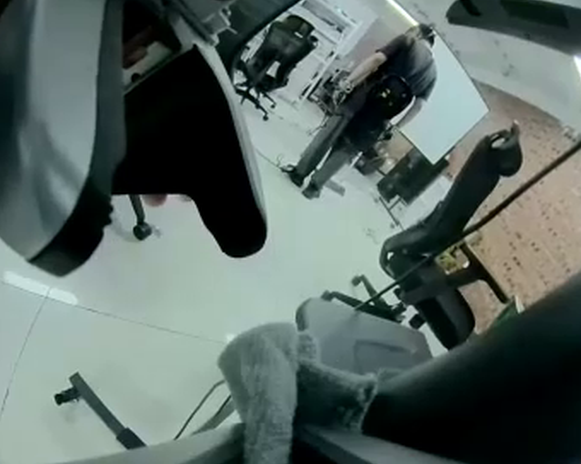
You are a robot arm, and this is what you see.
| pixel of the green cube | not in frame |
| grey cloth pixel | x=265, y=456 |
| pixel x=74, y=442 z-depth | 347 mm |
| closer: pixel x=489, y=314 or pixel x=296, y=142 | pixel x=489, y=314 |
